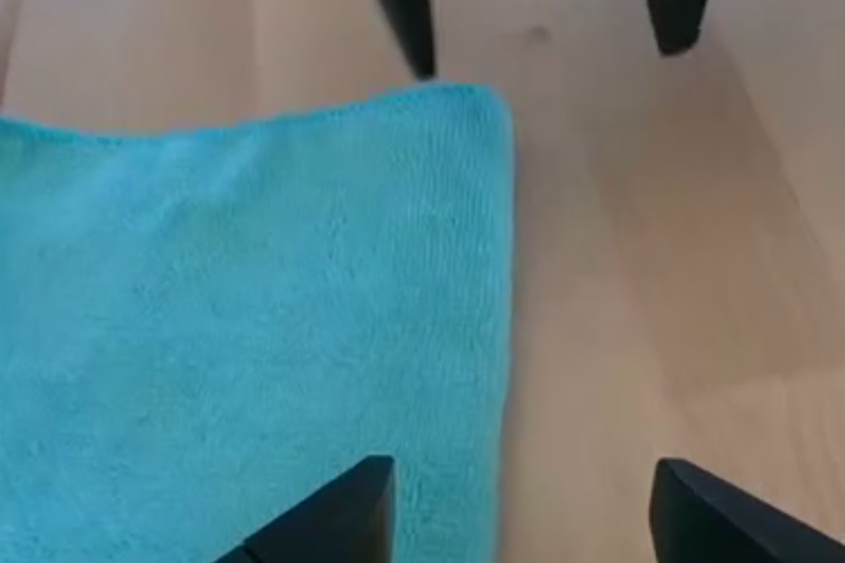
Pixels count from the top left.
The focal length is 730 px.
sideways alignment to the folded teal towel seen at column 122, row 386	left: 103 mm
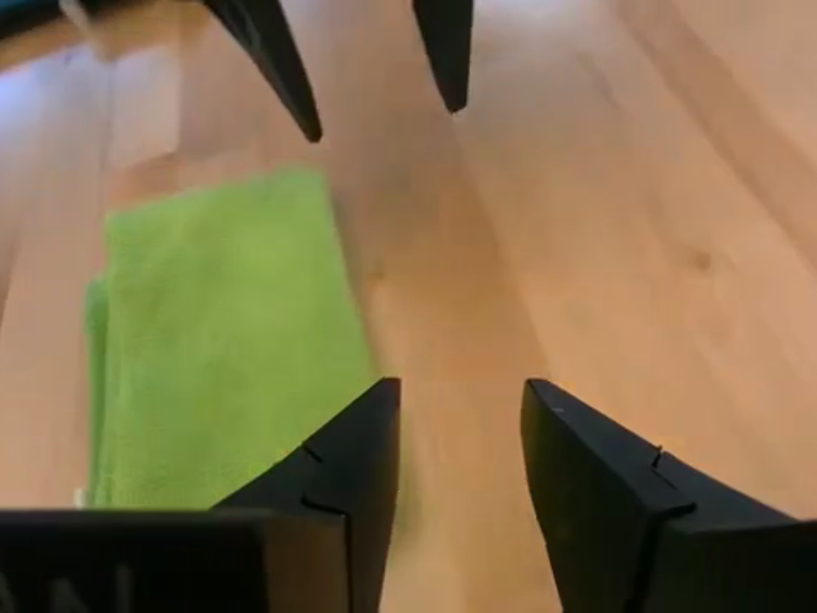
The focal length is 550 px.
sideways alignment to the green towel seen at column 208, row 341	left: 89 mm
